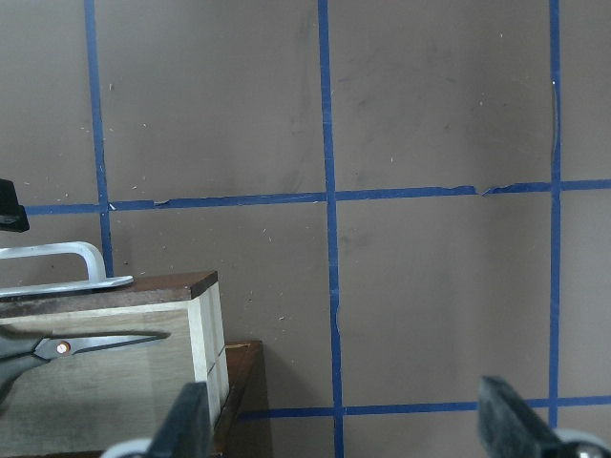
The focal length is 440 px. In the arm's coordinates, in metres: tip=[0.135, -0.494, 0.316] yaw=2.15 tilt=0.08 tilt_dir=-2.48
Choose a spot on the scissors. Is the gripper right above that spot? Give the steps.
Scissors: pixel (24, 352)
Going straight down, the gripper lands at: (323, 277)
Offset right in the picture ~ -0.216 m
Offset up in the picture ~ -0.026 m
Picture right, in the arm's axes = (cos(yaw), sin(yaw)) = (cos(2.15), sin(2.15)) = (-0.547, 0.837)
Picture up, in the arm's axes = (-sin(yaw), cos(yaw)) = (-0.837, -0.547)
Move = offset right * picture right + offset up * picture up = -0.216 * (-0.547, 0.837) + (-0.026) * (-0.837, -0.547) = (0.140, -0.167) m
Goal = tip + move = (0.135, -0.494) + (0.140, -0.167) = (0.275, -0.661) m
Length of the move = sqrt(0.140**2 + (-0.167)**2) = 0.218 m
Lined up (within 0.02 m)? 0.218 >= 0.02, so no
